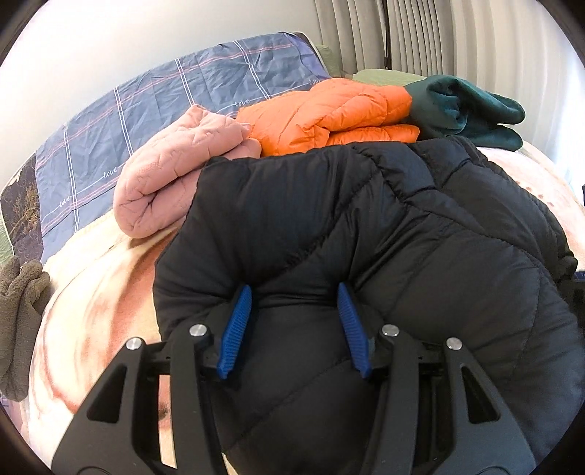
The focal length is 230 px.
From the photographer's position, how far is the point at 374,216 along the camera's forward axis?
115 millimetres

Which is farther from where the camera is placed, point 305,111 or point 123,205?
point 305,111

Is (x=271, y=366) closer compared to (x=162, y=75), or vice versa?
(x=271, y=366)

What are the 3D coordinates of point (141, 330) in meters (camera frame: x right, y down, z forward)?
(-0.136, 0.089, 0.154)

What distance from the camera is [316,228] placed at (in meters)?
0.118

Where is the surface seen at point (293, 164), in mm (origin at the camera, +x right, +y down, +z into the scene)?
(0, -38, 125)

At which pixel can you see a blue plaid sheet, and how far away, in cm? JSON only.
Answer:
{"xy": [146, 110], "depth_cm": 67.1}

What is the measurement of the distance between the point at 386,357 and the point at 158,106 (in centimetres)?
101.3

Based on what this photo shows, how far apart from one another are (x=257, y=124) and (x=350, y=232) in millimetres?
306

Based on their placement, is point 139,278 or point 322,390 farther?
point 139,278

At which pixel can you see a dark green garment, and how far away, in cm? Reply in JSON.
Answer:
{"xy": [464, 106], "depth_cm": 24.9}

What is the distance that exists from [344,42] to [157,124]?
45.25 inches

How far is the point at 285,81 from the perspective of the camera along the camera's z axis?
0.849 meters

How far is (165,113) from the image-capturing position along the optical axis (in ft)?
2.303

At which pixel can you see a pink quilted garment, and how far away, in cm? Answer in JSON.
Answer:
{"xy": [172, 172], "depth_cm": 23.4}

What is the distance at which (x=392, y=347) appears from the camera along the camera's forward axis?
0.066 m

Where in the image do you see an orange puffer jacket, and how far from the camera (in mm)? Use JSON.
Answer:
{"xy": [328, 113], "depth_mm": 244}

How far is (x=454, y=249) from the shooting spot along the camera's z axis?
9.6 cm

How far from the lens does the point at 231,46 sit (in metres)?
0.755

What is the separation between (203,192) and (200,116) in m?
0.235

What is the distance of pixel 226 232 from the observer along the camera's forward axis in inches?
4.45

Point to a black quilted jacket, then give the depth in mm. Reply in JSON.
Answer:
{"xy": [383, 234], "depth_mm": 113}
